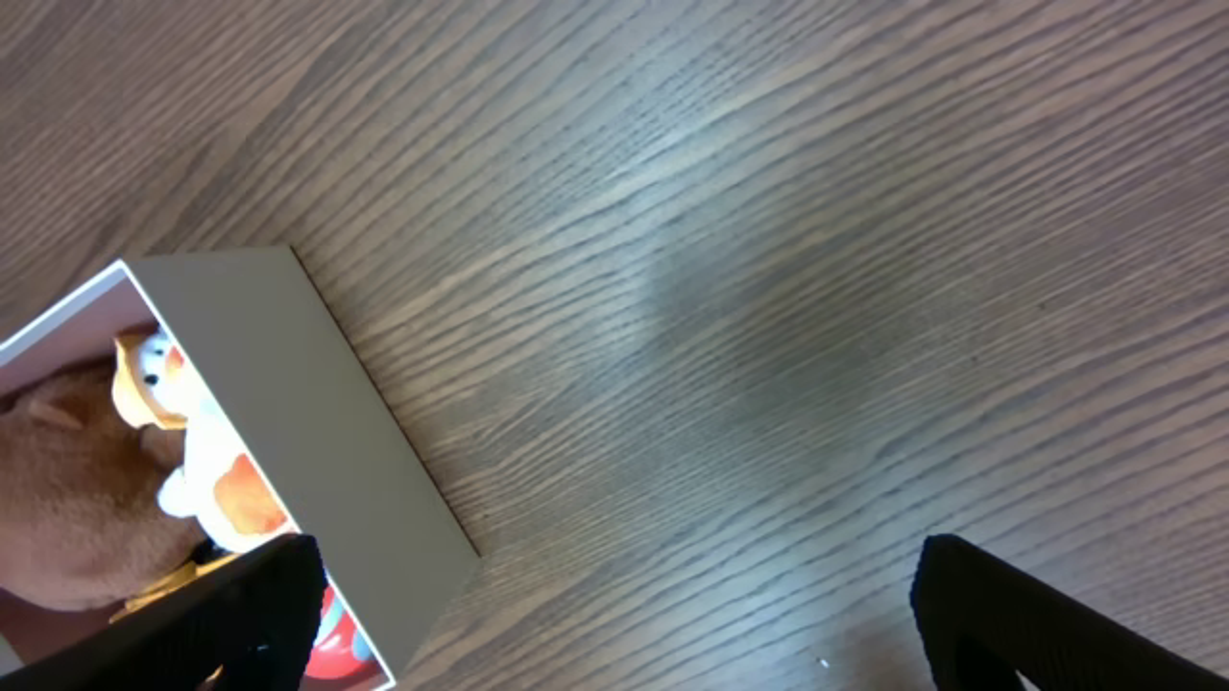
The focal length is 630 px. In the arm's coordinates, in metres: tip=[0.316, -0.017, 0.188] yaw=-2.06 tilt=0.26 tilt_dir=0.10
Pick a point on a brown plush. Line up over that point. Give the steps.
Brown plush: at (91, 540)
Spot straight below the gripper: (674, 328)
Offset right in the picture ≈ -0.258 m
Offset up in the picture ≈ -0.094 m
Picture right, in the arm's axes = (cos(yaw), sin(yaw)) = (cos(-2.06), sin(-2.06)) = (-0.470, -0.883)
Picture up, in the arm's axes = (-sin(yaw), cos(yaw)) = (0.883, -0.470)
Move = offset right · picture right + offset up · picture up = -0.258 · (-0.470, -0.883) + (-0.094) · (0.883, -0.470) = (0.038, 0.272) m
New position = tip + move = (0.316, -0.017) + (0.038, 0.272) = (0.354, 0.255) m
Distance to move = √(0.038² + 0.272²) = 0.275 m
Lined up before the move (within 0.02 m)? 0.275 ≥ 0.02, so no
